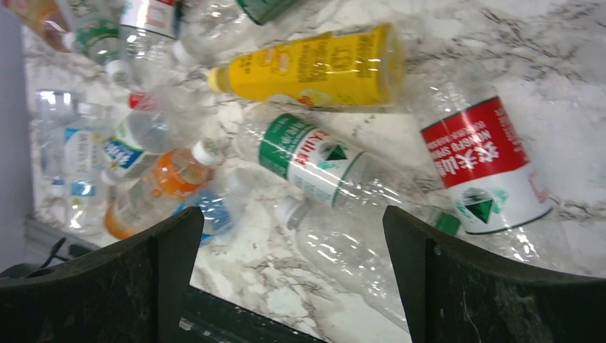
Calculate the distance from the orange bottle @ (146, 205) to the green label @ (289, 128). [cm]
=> roughly 23.5 cm
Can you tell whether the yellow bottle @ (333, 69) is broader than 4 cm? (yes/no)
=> yes
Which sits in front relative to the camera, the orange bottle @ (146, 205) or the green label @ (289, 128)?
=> the green label
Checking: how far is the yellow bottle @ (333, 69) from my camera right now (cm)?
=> roughly 25.3 cm
